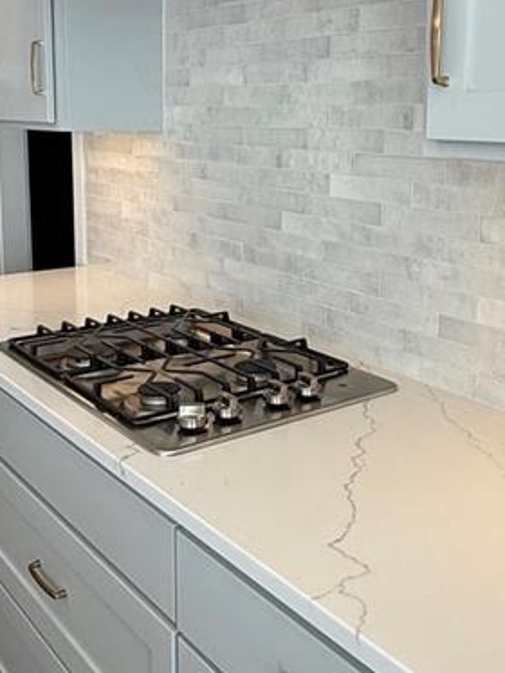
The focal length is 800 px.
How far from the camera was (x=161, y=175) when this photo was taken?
234 cm

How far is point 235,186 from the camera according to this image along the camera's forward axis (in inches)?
80.4

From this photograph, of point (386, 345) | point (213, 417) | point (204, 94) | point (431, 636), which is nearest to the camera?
point (431, 636)

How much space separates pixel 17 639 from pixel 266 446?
890 millimetres

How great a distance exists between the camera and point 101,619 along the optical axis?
143 centimetres

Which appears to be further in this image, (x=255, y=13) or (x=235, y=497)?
(x=255, y=13)

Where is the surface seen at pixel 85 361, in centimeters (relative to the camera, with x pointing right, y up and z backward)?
(-33, -5, -164)

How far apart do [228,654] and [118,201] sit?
177 cm

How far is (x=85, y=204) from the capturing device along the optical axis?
9.16 ft

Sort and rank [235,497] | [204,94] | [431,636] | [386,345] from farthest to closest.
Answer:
[204,94] → [386,345] → [235,497] → [431,636]

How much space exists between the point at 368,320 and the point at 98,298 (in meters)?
0.90

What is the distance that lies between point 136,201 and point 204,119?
1.52ft

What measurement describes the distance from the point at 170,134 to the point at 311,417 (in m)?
1.18

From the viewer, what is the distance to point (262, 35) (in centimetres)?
186

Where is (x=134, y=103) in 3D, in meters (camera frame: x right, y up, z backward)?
(-0.33, 0.66, -2.23)

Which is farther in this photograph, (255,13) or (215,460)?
(255,13)

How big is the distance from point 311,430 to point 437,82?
2.02ft

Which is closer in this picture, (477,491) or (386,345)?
(477,491)

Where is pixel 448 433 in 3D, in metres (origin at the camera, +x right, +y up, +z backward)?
(0.33, -0.16, -1.35)

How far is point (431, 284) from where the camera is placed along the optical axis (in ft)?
5.03

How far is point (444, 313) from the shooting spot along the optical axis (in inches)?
59.8

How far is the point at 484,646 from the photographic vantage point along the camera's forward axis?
83 cm

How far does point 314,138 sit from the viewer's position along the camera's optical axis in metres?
1.75
